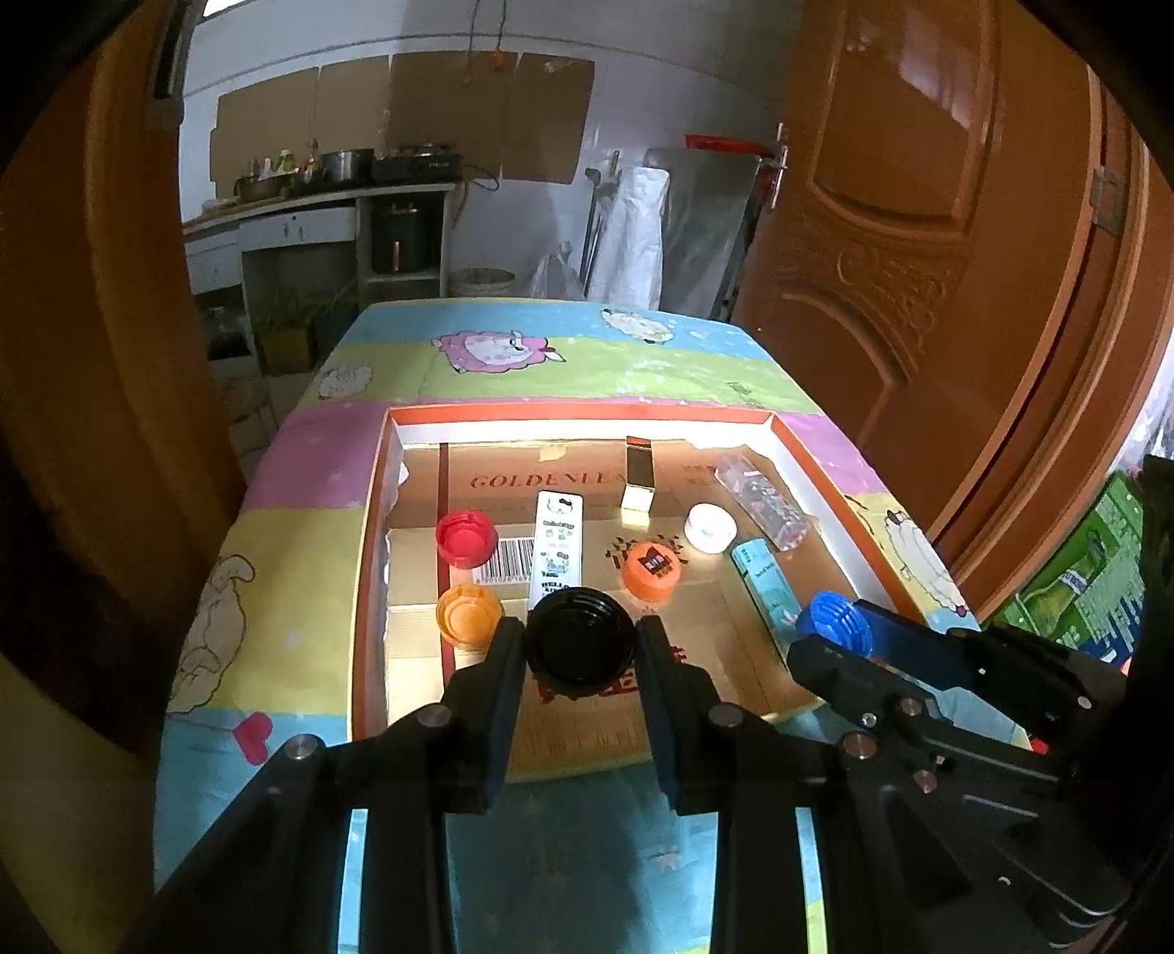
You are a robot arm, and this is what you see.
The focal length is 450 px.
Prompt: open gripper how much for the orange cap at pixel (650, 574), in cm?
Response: 2.9

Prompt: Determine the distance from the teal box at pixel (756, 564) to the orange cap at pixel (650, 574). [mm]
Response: 68

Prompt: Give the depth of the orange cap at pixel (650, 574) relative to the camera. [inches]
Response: 8.9

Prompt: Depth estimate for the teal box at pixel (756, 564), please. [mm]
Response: 244

